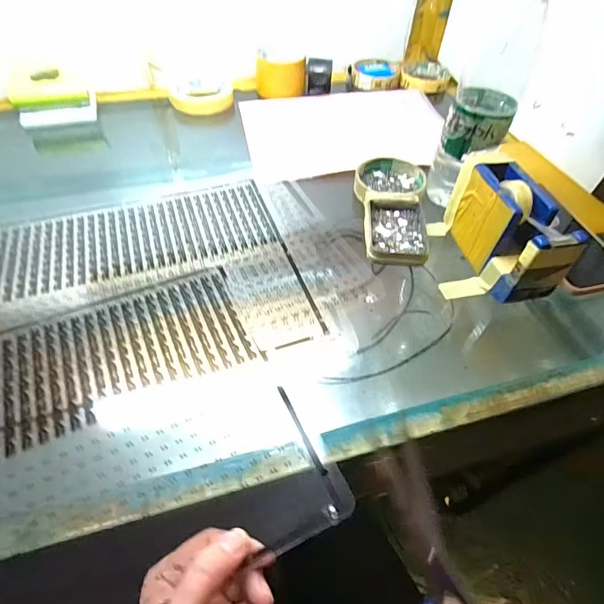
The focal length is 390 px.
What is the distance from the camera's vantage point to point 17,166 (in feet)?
2.082

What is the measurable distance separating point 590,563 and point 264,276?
96.0 centimetres

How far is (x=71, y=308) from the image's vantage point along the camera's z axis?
1.095 ft

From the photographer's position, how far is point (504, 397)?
1.007 ft

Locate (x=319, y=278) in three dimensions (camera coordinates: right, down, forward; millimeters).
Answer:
(17, -23, 374)

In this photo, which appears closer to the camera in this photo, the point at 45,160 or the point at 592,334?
the point at 592,334

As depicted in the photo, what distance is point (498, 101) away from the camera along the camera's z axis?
398 mm

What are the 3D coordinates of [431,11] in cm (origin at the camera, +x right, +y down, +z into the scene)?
(21.7, -49.0, 65.7)

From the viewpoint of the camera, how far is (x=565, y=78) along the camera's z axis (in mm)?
463

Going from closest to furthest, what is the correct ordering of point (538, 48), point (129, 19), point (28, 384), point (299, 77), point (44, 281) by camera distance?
point (28, 384) < point (44, 281) < point (538, 48) < point (299, 77) < point (129, 19)

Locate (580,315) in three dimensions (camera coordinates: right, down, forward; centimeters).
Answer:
(38.7, 1.9, 54.2)

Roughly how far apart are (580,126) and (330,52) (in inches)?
20.04

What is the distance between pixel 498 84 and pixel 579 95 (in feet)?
0.429

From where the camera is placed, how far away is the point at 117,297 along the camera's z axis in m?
0.346

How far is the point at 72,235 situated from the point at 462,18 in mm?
655

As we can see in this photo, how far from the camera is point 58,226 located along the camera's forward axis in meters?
0.401

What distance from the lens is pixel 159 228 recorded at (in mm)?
406

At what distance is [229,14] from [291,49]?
12.8cm

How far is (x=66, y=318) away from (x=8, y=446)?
0.348 feet

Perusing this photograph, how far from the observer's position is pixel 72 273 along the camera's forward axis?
1.182 ft

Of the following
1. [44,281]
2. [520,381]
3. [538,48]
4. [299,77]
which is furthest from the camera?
[299,77]

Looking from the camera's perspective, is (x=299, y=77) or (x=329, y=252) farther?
(x=299, y=77)

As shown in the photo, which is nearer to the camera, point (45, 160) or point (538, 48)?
point (538, 48)
